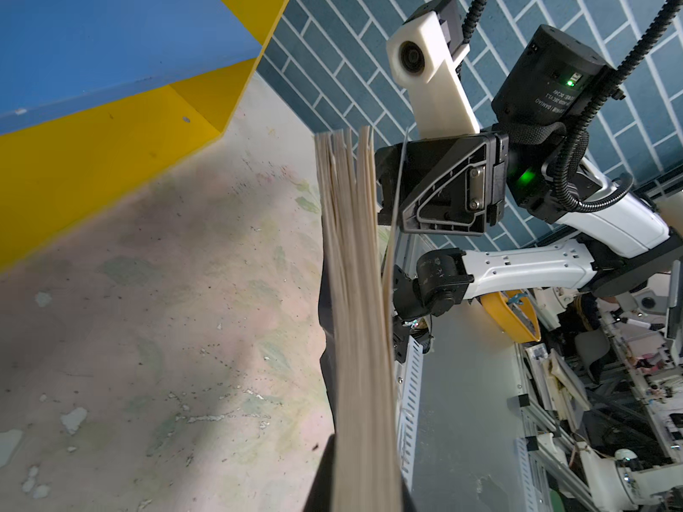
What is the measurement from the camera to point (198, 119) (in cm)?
43.7

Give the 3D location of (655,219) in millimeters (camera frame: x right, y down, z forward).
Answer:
(378, -41, 331)

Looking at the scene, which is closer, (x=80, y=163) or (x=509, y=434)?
(x=80, y=163)

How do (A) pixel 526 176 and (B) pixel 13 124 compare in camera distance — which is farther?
(A) pixel 526 176

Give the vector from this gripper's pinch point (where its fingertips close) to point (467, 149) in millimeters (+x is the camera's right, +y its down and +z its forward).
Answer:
(77, -121, 96)

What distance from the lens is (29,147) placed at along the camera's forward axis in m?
0.287

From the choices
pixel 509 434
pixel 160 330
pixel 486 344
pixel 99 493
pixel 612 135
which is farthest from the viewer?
pixel 486 344

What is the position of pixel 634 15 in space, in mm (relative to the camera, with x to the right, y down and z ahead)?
(467, -355, 467)

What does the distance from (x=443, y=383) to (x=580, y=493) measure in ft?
1.739

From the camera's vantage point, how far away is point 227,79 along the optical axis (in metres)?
0.402

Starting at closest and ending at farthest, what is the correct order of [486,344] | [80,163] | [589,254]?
[80,163], [589,254], [486,344]

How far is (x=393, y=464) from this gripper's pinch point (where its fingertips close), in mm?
30

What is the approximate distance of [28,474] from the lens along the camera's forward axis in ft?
0.629

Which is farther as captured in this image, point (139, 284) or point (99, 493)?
point (139, 284)

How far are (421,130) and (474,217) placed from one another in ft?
0.245

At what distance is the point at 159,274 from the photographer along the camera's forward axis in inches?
12.18

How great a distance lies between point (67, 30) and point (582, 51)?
34.7 centimetres

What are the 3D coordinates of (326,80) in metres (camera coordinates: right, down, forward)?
(-0.031, -0.354, 0.662)

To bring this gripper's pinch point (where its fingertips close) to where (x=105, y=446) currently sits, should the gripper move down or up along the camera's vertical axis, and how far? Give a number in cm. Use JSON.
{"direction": "down", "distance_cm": 7.9}

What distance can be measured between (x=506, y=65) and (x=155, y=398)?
28.02 inches

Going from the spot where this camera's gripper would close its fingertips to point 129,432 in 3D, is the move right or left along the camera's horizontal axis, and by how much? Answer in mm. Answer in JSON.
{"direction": "left", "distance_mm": 176}

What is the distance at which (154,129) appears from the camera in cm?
38.2

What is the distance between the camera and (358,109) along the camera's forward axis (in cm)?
67.2

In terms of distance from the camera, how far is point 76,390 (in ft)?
0.745

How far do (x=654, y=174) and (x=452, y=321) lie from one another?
1.601ft

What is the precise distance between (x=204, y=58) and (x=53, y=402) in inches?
11.59

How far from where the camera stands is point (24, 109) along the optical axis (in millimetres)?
167
